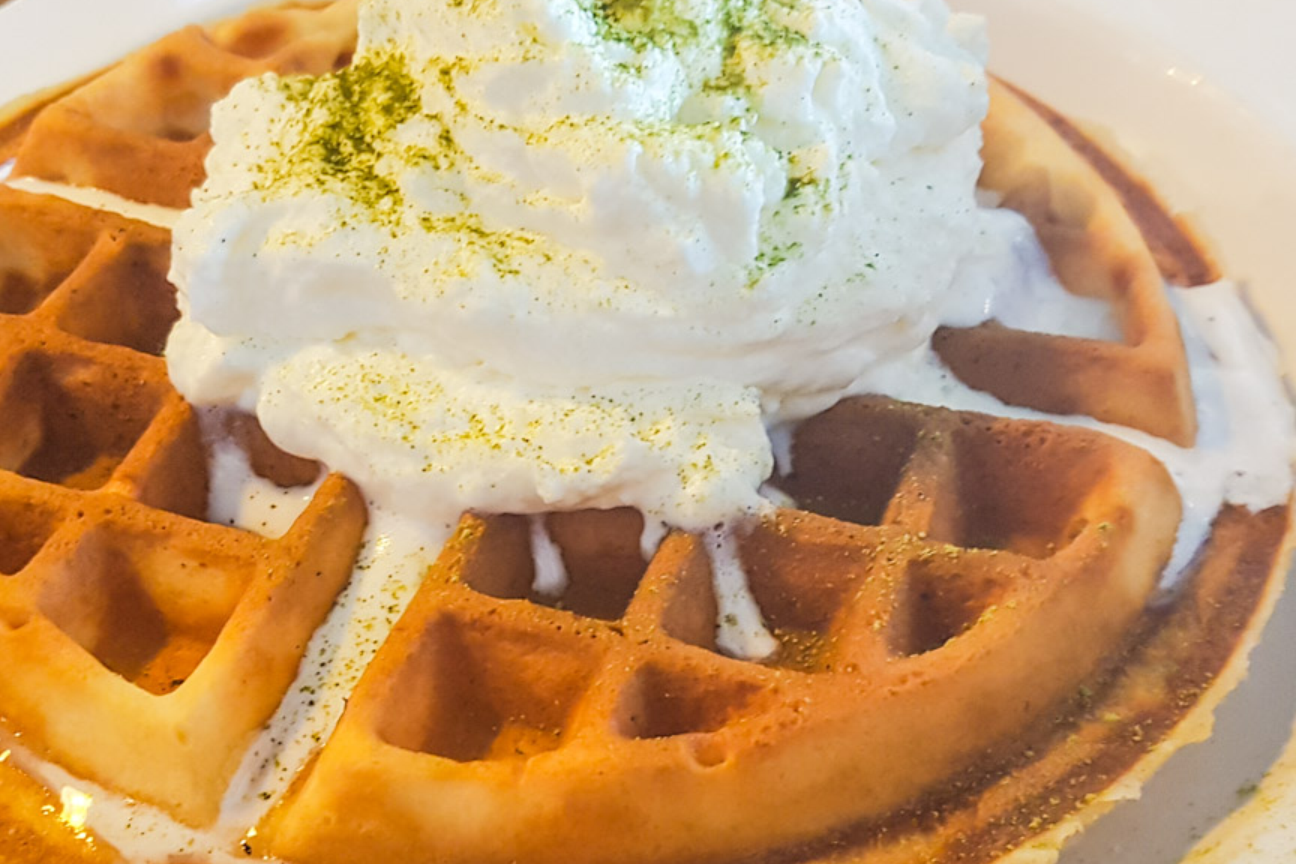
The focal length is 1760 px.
[request] Can you measure the waffle at (489, 684) to the whipped cream at (608, 261)? No need to be exact.
[reply] 52 mm.
